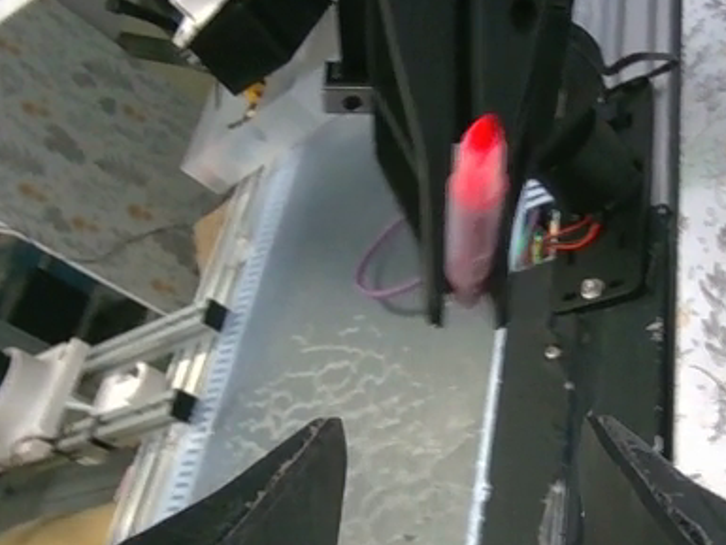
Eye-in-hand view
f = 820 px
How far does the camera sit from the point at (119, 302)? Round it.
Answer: 276cm
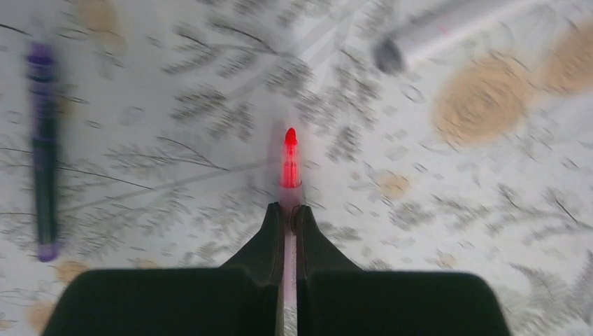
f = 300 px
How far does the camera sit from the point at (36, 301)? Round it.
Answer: 19cm
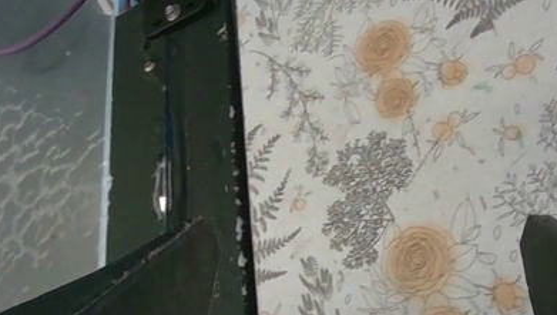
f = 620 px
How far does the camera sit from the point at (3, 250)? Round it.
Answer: 55cm
